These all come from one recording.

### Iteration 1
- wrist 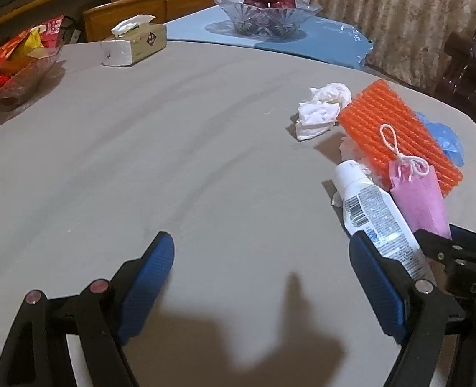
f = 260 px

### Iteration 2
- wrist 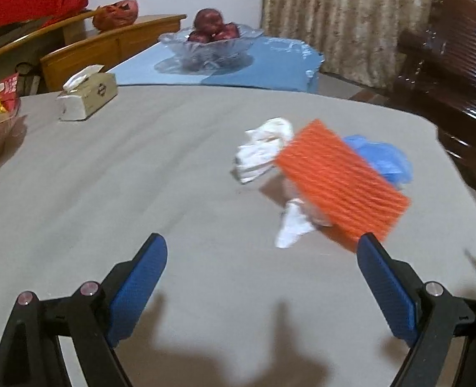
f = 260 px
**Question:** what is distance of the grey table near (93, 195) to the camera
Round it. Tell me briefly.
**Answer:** The camera is 27 cm from the grey table near (93, 195).

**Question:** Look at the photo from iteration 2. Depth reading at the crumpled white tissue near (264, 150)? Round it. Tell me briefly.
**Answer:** It's roughly 28 cm from the lens.

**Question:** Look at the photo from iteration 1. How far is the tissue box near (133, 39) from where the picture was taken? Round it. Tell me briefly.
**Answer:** 37 cm from the camera.

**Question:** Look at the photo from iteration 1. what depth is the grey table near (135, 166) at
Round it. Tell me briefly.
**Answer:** 23 cm from the camera.

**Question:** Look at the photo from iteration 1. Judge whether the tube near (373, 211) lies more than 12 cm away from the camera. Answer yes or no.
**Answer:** yes

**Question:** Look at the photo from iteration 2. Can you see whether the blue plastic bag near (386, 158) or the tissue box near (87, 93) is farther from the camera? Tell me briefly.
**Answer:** The tissue box, it's more distant.

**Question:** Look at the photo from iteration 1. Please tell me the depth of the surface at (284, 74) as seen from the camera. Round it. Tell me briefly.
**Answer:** Depth: 37 cm.

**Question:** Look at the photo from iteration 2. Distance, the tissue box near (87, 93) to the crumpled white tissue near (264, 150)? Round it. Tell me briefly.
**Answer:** Somewhere around 36 cm.

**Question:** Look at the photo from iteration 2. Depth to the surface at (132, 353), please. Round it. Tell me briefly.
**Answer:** Estimated at 16 cm.

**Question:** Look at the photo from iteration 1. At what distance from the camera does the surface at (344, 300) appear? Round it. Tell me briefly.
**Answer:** About 15 cm.

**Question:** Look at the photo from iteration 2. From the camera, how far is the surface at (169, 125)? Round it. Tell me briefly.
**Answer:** Roughly 38 cm.

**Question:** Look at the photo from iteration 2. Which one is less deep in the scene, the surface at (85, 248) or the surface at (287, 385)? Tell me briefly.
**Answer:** The surface at (287, 385), I think.

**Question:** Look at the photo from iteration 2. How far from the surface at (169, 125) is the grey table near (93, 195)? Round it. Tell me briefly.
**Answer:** It comes to 17 cm.

